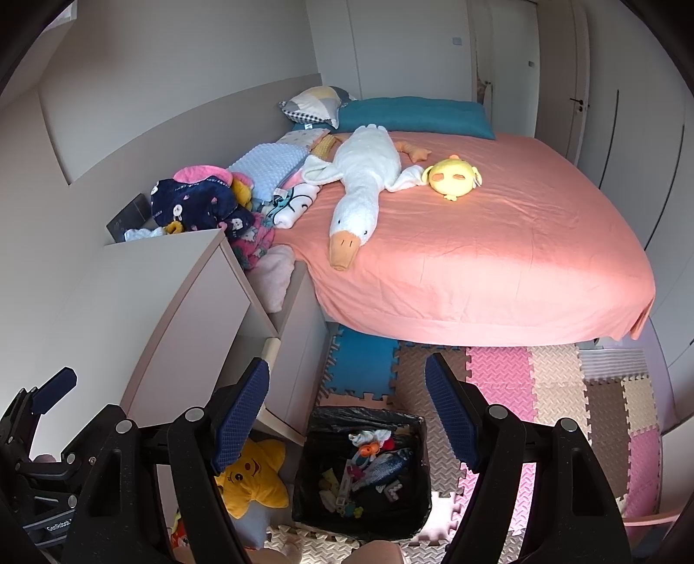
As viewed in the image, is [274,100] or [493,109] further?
[493,109]

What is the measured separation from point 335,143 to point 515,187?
1.027 m

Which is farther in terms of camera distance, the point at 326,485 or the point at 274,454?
the point at 274,454

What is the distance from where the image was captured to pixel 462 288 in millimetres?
760

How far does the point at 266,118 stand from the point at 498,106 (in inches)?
133.56

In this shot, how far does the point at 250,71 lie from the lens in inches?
41.27

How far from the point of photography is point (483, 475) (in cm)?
5.4

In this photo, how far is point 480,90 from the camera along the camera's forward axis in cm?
258.1

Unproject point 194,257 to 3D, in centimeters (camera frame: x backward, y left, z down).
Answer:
(-36.2, 23.5, -5.2)

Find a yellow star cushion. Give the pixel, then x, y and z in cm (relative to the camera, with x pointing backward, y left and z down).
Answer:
(256,477), at (-67.9, 29.4, 60.7)

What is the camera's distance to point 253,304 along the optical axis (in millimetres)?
531

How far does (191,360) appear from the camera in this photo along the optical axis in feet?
1.140

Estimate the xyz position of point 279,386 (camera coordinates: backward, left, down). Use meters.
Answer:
(-0.644, 0.173, 0.244)

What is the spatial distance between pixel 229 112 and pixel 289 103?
0.625 meters

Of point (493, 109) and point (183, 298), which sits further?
point (493, 109)

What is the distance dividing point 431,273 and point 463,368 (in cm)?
43.6

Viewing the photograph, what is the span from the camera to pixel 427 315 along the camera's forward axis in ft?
2.845

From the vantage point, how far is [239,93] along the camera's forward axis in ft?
3.308
